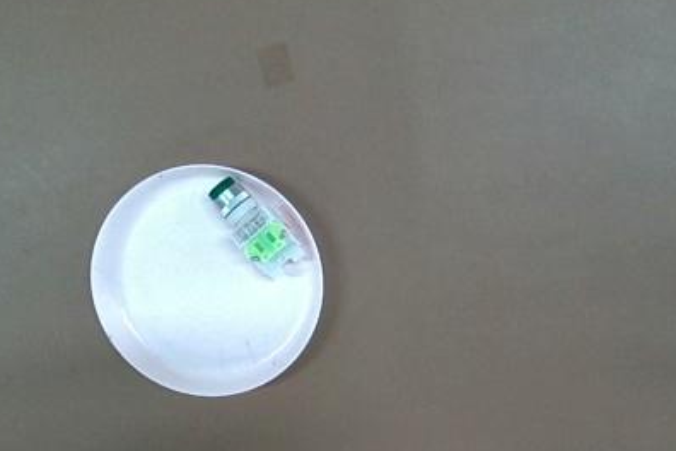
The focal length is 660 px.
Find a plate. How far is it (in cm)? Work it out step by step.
Location: (186, 308)
Endpoints: (91, 280), (323, 280)
Size in the image = 323 - 91 = 232 px
True size: about 18.7 cm
Depth = focal length * true size / size in the image = 660 * 18.7 / 232 = 53.2 cm
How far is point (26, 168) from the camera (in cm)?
53.0
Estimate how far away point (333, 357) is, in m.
0.550
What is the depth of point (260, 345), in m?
0.547
